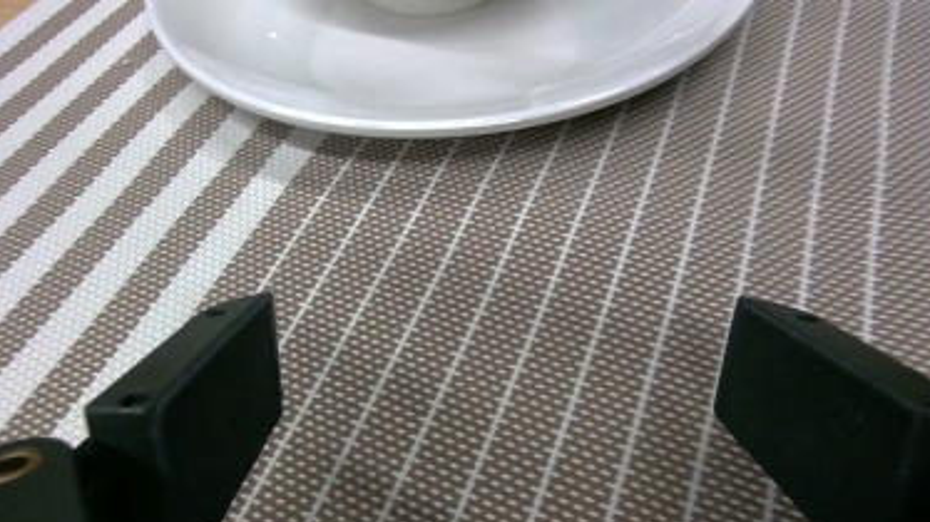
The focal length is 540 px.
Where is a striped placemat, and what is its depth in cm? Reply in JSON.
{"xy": [515, 336], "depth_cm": 11.9}
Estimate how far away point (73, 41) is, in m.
0.195
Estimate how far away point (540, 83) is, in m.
0.155
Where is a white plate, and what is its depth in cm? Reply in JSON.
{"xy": [441, 75], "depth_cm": 16.1}
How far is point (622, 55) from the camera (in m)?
0.154
